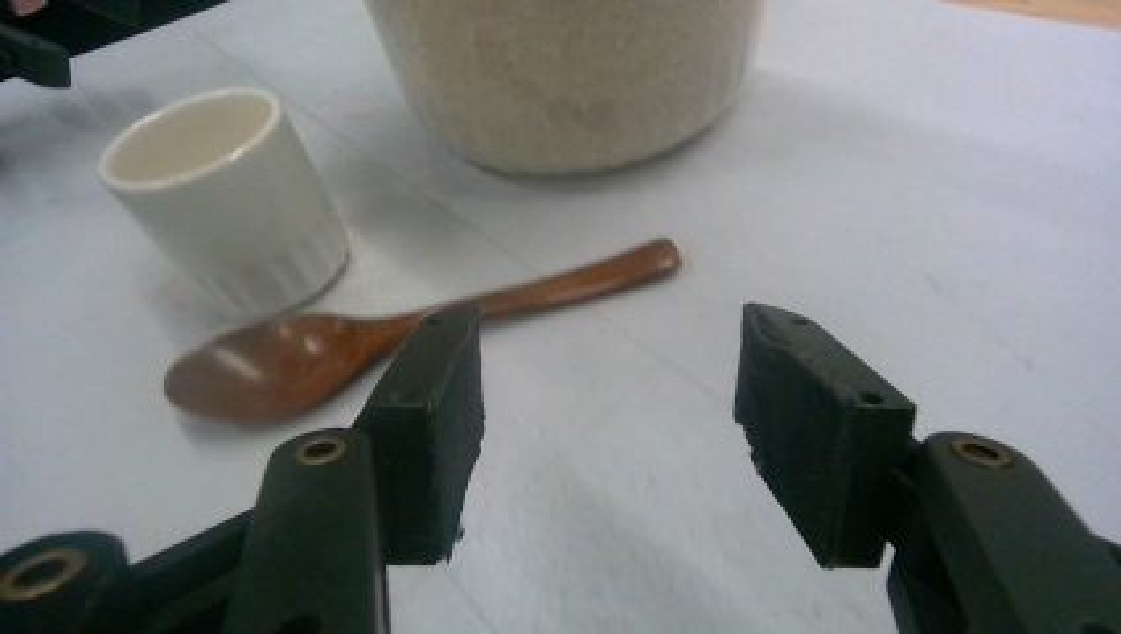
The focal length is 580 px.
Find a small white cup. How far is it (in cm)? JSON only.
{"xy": [207, 170], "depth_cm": 18.1}
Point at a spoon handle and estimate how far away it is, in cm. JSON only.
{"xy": [641, 265], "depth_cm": 21.4}
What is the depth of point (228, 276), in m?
0.208
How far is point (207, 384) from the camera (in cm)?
19.8
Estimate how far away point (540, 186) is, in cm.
26.5
